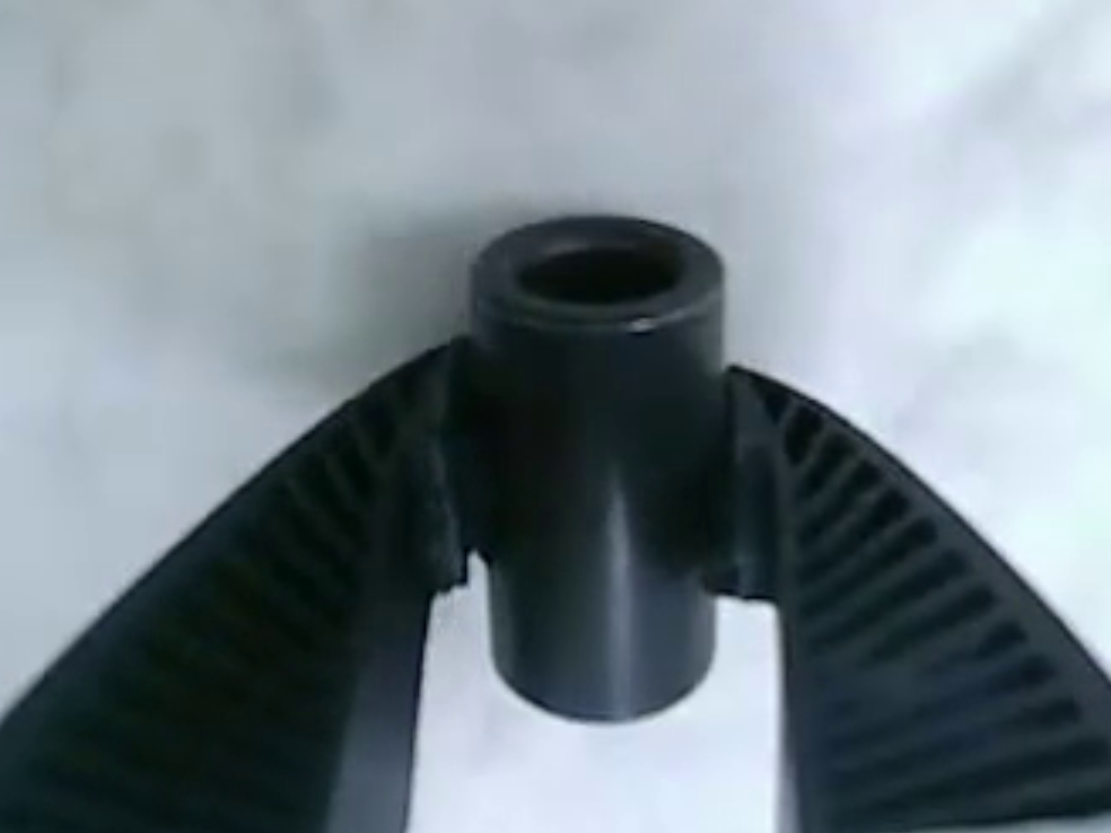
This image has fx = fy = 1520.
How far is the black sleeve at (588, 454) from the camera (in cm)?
13.0
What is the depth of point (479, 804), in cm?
16.3
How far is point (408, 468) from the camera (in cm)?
11.9
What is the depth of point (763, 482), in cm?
12.1
